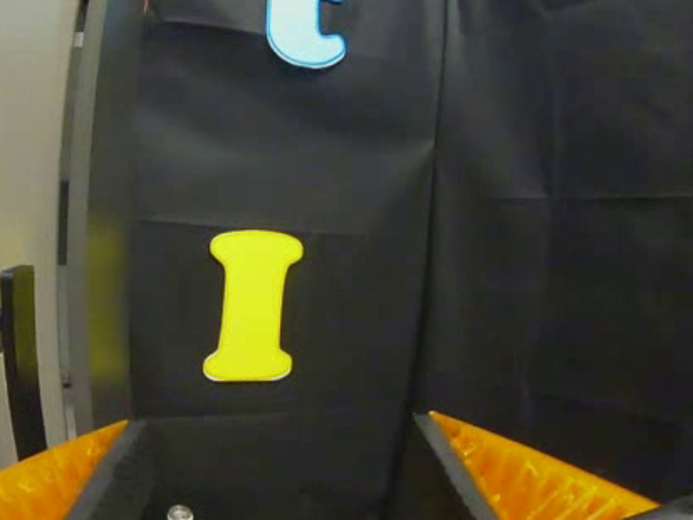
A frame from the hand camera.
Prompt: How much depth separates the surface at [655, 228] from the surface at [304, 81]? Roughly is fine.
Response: Measured from the camera, the surface at [304, 81] sits behind the surface at [655, 228] by 0.22 m.

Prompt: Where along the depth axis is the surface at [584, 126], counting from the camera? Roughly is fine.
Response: The surface at [584, 126] appears at a camera distance of 0.74 m.

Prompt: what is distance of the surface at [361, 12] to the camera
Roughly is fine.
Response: The photo places the surface at [361, 12] at a depth of 0.90 m.

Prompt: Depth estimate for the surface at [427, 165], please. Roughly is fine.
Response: The photo places the surface at [427, 165] at a depth of 0.97 m.

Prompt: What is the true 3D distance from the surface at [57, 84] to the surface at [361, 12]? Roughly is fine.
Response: The straight-line distance between the surface at [57, 84] and the surface at [361, 12] is 0.75 m.

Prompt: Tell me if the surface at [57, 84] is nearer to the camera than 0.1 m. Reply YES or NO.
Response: NO

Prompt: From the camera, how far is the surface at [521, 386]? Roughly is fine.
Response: Relative to the camera, the surface at [521, 386] sits at a depth of 0.82 m.

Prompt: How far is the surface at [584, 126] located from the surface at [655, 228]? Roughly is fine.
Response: Measured point to point, the surface at [584, 126] and the surface at [655, 228] are 0.21 m apart.

